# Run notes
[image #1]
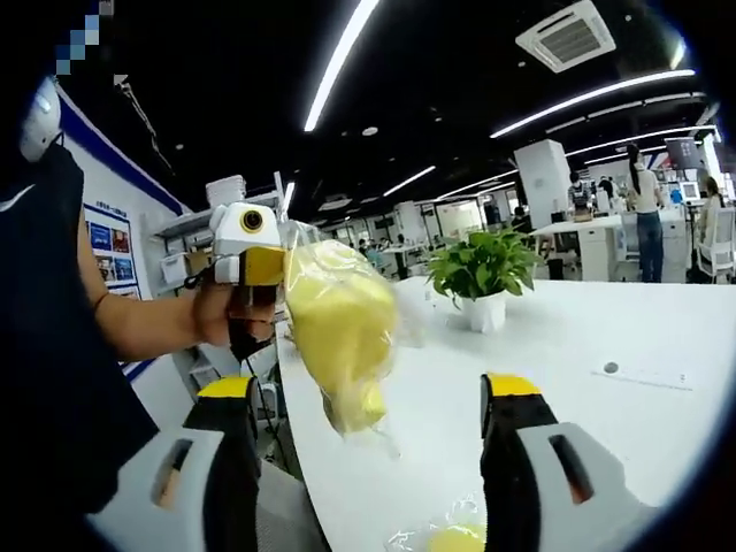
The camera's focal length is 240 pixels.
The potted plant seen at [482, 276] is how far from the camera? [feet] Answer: 1.9
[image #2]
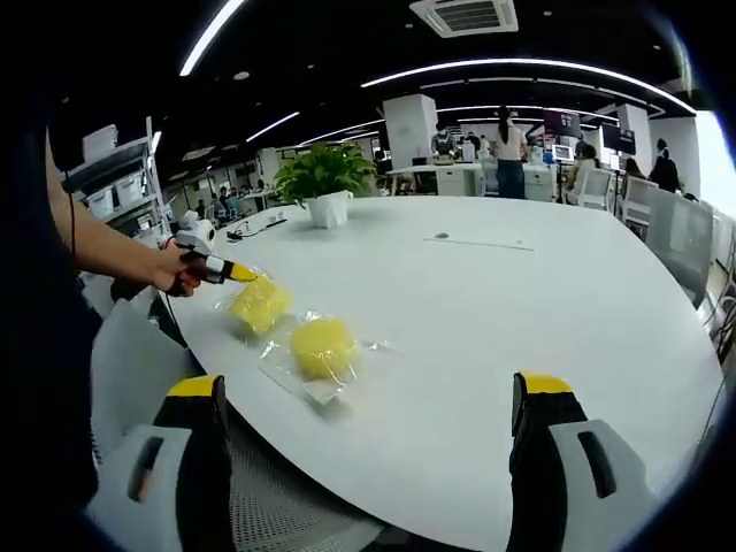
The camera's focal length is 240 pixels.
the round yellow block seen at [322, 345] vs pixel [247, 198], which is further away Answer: pixel [247, 198]
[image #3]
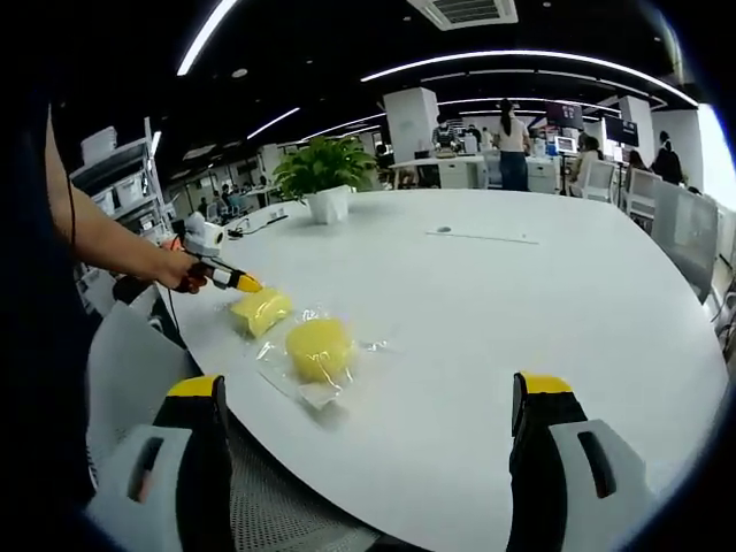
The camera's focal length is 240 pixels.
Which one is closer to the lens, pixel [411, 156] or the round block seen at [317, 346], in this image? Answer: round block seen at [317, 346]
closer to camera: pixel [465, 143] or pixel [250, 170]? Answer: pixel [465, 143]
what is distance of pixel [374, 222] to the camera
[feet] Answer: 2.6
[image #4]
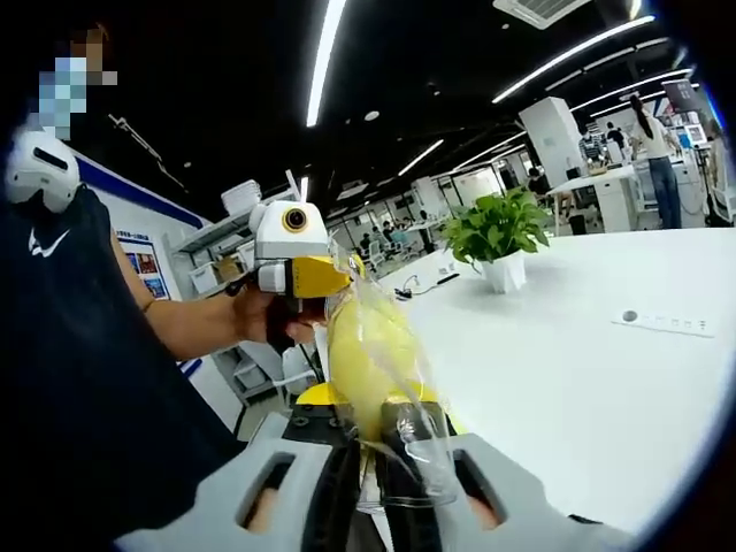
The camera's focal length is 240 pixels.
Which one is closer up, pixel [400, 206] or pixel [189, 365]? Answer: pixel [189, 365]
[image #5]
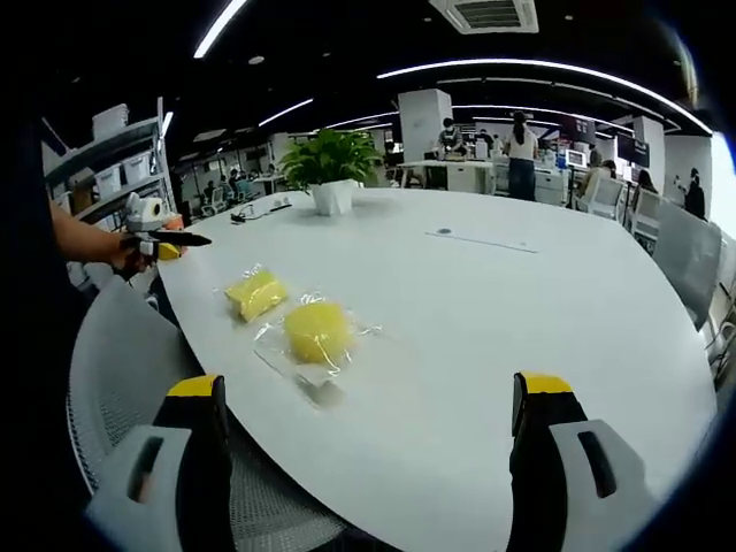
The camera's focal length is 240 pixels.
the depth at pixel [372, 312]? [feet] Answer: 1.2
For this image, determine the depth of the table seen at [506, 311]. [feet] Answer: 1.0
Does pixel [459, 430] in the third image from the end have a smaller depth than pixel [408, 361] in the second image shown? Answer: yes
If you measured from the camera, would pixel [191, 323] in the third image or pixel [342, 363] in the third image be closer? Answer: pixel [342, 363] in the third image
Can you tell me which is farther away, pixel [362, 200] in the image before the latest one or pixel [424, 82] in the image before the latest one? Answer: pixel [362, 200] in the image before the latest one
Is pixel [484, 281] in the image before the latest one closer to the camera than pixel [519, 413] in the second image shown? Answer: no
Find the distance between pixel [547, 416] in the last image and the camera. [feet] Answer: 0.2
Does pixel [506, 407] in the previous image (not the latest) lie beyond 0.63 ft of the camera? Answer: yes
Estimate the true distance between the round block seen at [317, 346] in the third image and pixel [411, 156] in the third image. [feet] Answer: 18.6
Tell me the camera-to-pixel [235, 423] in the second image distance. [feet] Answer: 0.7
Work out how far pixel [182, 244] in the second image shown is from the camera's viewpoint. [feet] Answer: 1.1
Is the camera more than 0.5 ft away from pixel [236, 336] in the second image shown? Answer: yes
